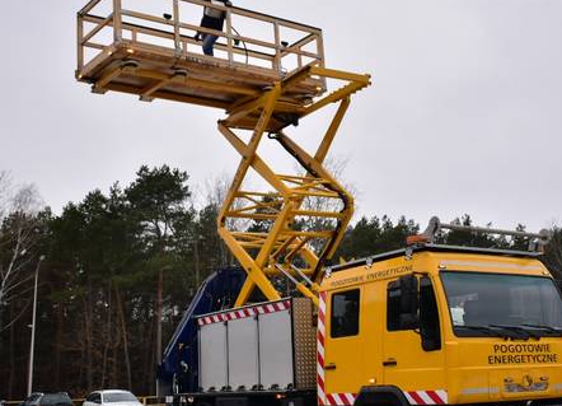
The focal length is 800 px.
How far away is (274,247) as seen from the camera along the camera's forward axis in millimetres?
13920

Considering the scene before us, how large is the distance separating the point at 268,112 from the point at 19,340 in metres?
59.0

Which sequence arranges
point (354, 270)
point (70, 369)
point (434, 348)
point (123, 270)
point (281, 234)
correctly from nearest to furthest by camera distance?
point (434, 348)
point (354, 270)
point (281, 234)
point (123, 270)
point (70, 369)

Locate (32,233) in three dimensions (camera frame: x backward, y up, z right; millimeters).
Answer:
(-58263, -2197, -17749)

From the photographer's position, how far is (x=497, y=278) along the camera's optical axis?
10022mm

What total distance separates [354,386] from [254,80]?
6.32 m

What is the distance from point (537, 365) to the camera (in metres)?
9.59

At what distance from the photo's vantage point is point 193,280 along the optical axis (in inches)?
2090

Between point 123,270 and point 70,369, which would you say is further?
point 70,369

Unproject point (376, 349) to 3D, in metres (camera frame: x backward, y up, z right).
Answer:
(-10.03, -1.85, 1.21)

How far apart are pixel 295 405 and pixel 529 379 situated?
3458mm

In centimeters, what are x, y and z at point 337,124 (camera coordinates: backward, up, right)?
(-1447, 143, 103)

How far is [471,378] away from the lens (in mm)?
9005

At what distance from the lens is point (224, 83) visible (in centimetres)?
1440

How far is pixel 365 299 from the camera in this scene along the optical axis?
411 inches

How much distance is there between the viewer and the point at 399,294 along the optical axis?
390 inches

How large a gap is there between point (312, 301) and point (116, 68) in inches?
202

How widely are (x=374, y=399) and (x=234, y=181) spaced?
5787 millimetres

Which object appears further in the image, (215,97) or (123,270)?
(123,270)

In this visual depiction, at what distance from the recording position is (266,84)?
14622 millimetres

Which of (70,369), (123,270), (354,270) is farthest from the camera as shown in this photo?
(70,369)

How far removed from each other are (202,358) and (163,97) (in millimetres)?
4692

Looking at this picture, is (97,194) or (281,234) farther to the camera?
(97,194)
